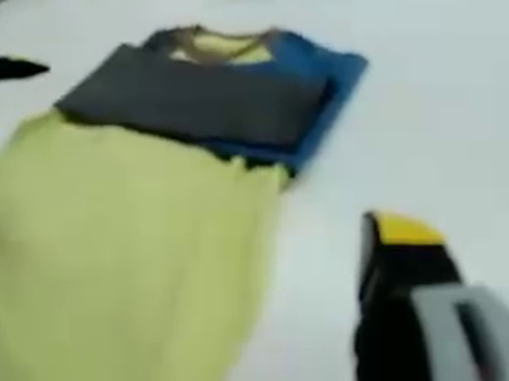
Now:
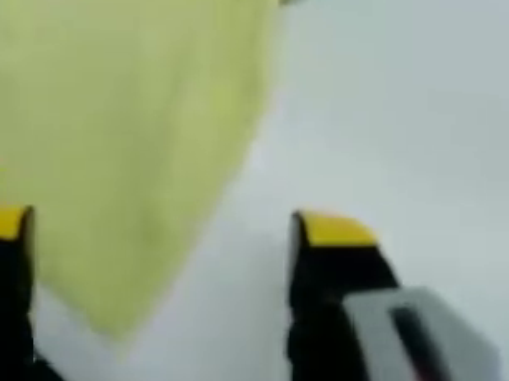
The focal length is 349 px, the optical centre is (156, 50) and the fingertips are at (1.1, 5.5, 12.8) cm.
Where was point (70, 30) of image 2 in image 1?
[74, 224]
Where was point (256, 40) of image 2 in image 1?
[253, 246]
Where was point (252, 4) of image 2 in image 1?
[250, 199]
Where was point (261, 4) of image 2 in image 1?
[260, 198]
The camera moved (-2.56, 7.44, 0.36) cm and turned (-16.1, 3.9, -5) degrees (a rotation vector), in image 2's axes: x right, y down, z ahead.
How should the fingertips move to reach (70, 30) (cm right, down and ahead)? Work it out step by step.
Same point in image 1: (74, 224)
Lens distortion: too large to triangulate
Estimated depth ≈ 27.4 cm
Right of the camera ≈ -6.9 cm
Down from the camera ≈ -1.6 cm
From the fingertips = (right, down, depth) - fingertips = (-6.9, -1.6, 27.4) - (1.1, 5.5, 12.8) = (-8.0, -7.1, 14.6) cm
Between the fingers? no
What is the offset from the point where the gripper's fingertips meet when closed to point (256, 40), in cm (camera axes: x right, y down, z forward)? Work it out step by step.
Same point in image 1: (253, 246)
Lens distortion: too large to triangulate
Estimated depth ≈ 20.7 cm
Right of the camera ≈ 6.1 cm
Down from the camera ≈ -0.6 cm
From the fingertips = (right, down, depth) - fingertips = (6.1, -0.6, 20.7) - (1.1, 5.5, 12.8) = (5.0, -6.1, 7.9) cm
Between the fingers? no
